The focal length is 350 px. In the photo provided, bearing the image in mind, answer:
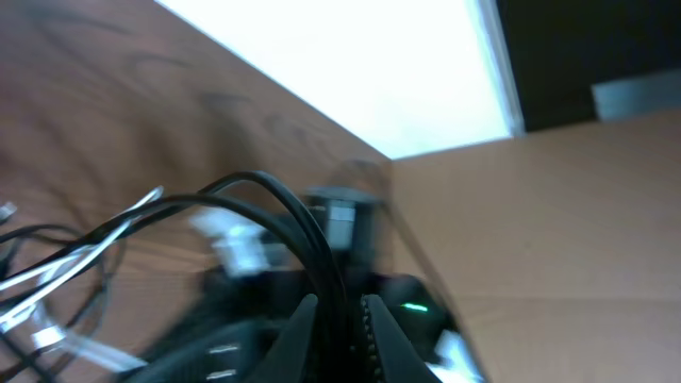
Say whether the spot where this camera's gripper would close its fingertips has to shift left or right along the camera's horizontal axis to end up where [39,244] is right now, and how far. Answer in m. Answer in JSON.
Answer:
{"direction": "left", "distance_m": 0.283}

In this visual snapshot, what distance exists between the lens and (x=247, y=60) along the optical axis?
1.920ft

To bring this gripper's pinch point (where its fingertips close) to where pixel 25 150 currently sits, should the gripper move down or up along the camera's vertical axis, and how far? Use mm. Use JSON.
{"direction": "up", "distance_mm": 72}

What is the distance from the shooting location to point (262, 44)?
54.5 centimetres

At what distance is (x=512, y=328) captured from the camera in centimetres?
83.9

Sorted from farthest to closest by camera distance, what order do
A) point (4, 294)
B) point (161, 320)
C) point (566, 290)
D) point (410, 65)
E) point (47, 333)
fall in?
point (566, 290) → point (410, 65) → point (161, 320) → point (47, 333) → point (4, 294)

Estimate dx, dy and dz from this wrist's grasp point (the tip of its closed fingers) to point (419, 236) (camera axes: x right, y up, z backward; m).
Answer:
(0.224, -0.096, -0.911)

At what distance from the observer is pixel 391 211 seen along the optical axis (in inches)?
41.87

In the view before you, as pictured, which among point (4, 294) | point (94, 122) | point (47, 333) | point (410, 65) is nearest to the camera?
point (4, 294)

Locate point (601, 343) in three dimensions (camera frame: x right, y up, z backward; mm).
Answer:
(566, -331, -748)

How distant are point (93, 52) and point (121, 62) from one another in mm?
30

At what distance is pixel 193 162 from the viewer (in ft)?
1.559

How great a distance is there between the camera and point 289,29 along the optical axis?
0.513 meters

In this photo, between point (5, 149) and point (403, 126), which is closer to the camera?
point (5, 149)

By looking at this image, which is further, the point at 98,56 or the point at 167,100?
the point at 167,100

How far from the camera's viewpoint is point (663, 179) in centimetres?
75.1

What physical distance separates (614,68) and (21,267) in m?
0.973

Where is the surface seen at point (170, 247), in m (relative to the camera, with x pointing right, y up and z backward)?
(-0.216, -0.069, -0.432)

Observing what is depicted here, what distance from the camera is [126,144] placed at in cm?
39.8

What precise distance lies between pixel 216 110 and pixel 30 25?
0.222 m

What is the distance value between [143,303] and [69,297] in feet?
0.246

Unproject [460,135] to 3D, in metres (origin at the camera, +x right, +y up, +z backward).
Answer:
(0.315, 0.151, -0.926)

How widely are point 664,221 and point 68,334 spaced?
1042mm

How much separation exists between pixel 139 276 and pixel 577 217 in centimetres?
90.1

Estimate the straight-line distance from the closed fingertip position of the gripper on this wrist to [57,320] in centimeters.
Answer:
36.6

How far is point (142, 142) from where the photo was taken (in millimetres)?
415

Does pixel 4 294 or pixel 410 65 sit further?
pixel 410 65
